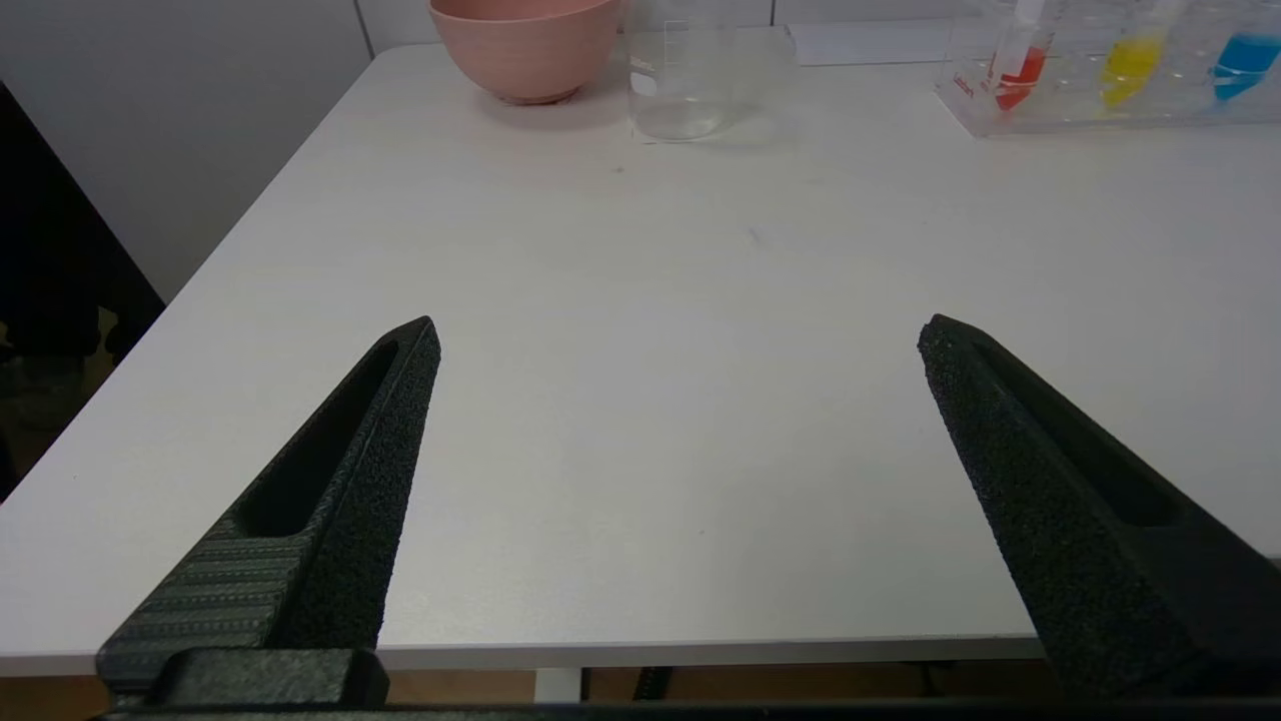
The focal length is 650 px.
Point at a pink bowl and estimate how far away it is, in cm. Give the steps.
Pixel: (523, 42)
Edge pixels: (448, 53), (612, 53)
Apparent span = 612 − 448 = 164 px
Real span ≈ 12.3 cm
Distance from the camera = focal length × real span ÷ apparent span = 650 × 12.3 ÷ 164 = 48.8 cm
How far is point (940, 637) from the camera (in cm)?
20.6
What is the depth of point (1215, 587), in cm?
6.6
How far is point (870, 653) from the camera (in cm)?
21.0
